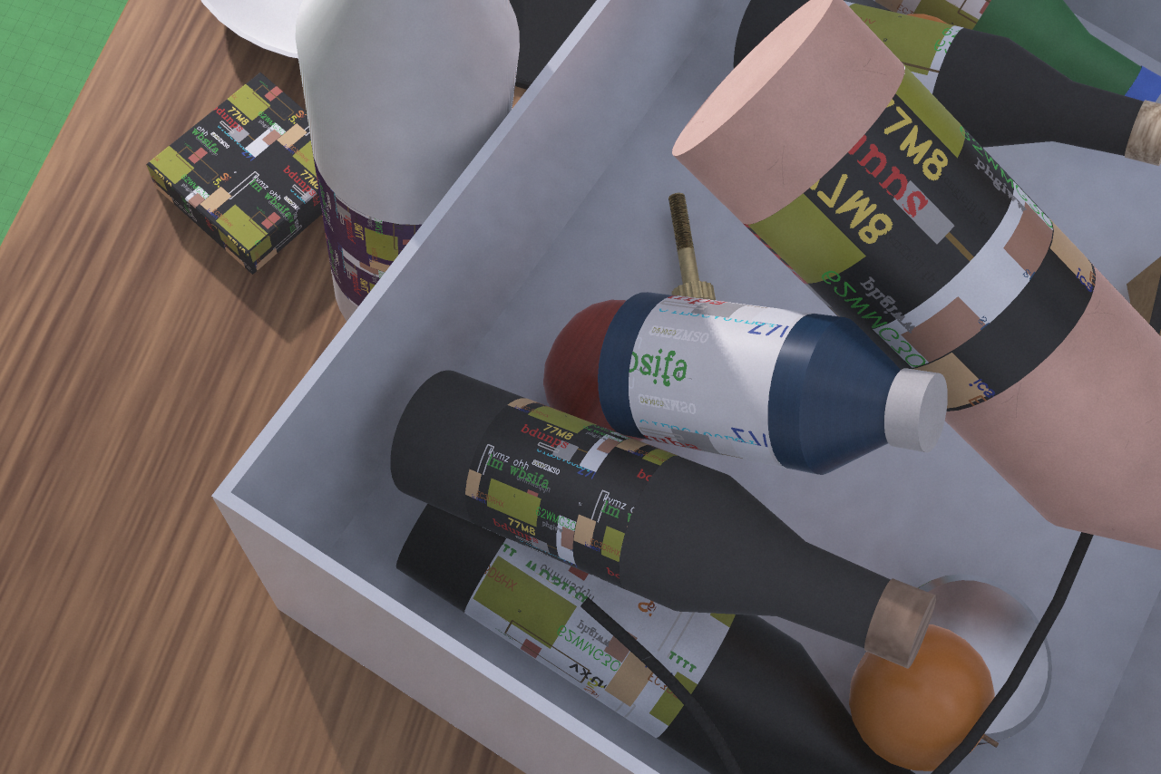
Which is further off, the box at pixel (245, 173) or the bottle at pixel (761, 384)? The box
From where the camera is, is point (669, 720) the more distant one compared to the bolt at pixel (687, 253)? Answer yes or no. No
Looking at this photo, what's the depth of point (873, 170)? About 18.7in
